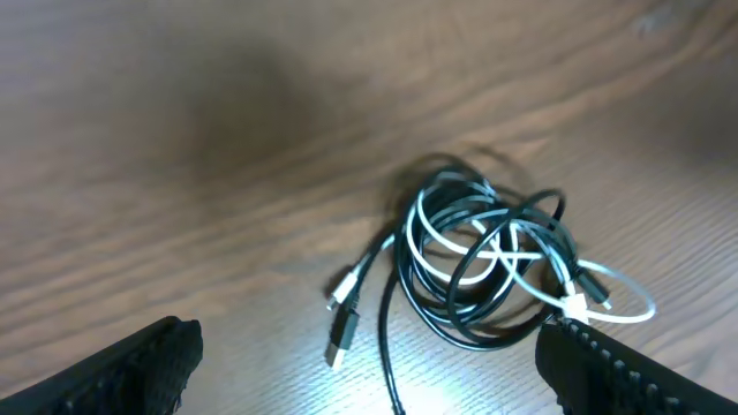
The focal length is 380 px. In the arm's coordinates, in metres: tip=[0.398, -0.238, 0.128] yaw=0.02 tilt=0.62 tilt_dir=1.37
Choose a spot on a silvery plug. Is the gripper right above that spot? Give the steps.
Silvery plug: at (344, 334)
Going straight down, the gripper lands at: (337, 298)
Error right in the picture ≈ 0.004 m
Error up in the picture ≈ -0.020 m
Picture right, in the arm's axes = (cos(yaw), sin(yaw)) = (cos(0.02), sin(0.02)) = (1.000, 0.020)
Picture up, in the arm's axes = (-sin(yaw), cos(yaw)) = (-0.020, 1.000)
Move = error right · picture right + error up · picture up = 0.004 · (1.000, 0.020) + (-0.020) · (-0.020, 1.000) = (0.004, -0.020) m
Goal = tip + move = (0.398, -0.238) + (0.004, -0.020) = (0.402, -0.258) m
Distance to move = √(0.004² + (-0.020)²) = 0.02040 m
Lined up (within 0.02 m)? 0.02040 ≥ 0.02, so no
